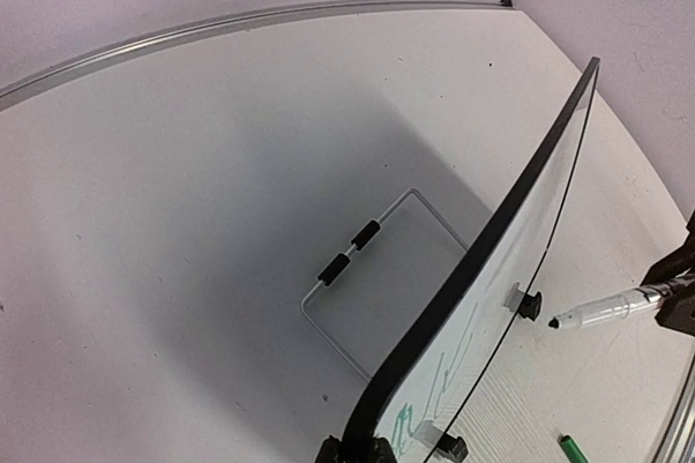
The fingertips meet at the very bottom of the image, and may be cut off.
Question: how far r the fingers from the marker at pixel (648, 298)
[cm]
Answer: It's 11.3 centimetres.

